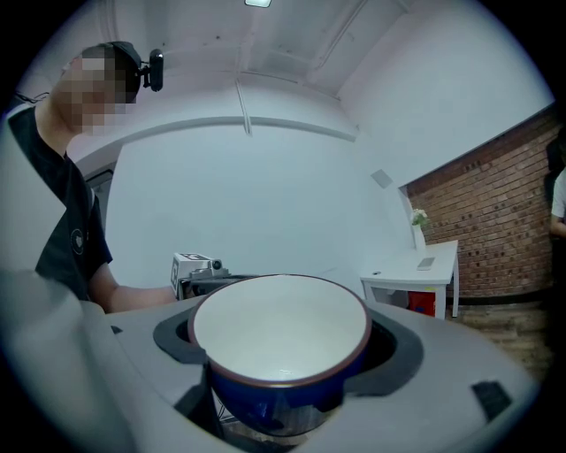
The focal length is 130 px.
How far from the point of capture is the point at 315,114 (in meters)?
1.078

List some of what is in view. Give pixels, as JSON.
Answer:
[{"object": "cup", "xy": [278, 341]}]

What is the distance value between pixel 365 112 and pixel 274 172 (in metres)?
1.434

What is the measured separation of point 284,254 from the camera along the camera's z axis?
28.36 inches

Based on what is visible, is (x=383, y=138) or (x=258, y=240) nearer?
(x=258, y=240)

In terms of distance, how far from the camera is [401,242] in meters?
1.089

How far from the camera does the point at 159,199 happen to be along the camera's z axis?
1.858 ft

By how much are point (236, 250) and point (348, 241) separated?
0.733 m

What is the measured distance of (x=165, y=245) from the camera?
1.757 feet

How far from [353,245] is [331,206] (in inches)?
12.81

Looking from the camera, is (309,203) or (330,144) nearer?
(309,203)

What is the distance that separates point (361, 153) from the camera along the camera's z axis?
1.191 metres

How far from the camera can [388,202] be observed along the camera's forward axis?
1.162m

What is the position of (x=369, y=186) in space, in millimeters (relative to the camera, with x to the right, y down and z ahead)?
(830, -393, 1134)

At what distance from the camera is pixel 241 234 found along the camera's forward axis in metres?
0.674

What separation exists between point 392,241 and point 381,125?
1.228 meters

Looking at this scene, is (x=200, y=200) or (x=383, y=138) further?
(x=383, y=138)

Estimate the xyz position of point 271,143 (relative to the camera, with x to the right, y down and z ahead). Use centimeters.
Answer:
(-8.3, -60.3, 87.6)
